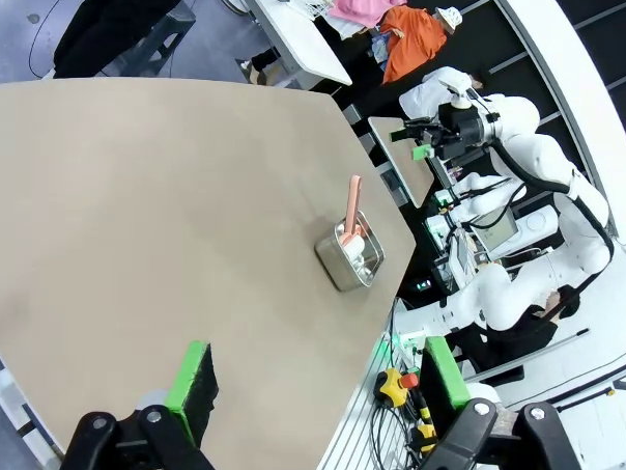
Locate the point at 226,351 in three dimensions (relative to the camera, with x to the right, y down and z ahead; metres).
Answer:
(-0.101, 0.135, 0.417)

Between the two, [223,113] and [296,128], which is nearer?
[223,113]

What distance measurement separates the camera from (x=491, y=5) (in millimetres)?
3780

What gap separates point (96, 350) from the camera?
0.954ft

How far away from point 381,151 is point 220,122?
1736 millimetres

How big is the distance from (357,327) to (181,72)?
211.9cm

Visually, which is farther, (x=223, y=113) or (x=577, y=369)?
(x=577, y=369)

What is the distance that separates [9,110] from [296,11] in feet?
5.142

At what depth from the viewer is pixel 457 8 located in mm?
4003

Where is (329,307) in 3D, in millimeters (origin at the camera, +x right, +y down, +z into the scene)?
(28, 125, 640)

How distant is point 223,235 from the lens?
502 mm

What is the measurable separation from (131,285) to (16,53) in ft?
5.248

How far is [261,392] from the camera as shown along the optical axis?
43.0cm

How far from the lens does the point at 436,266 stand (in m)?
2.219

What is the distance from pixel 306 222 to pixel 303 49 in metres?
0.920

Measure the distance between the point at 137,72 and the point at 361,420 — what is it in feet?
6.071

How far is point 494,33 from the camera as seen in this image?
391.0 centimetres

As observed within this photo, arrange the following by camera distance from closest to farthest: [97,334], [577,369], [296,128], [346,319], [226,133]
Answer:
[97,334] < [226,133] < [346,319] < [296,128] < [577,369]

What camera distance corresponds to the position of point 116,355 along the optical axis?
0.305 m

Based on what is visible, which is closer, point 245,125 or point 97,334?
point 97,334

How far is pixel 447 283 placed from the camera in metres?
2.307

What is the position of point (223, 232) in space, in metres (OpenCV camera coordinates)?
(-0.122, -0.003, 0.503)

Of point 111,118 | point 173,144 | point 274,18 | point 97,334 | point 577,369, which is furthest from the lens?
point 577,369
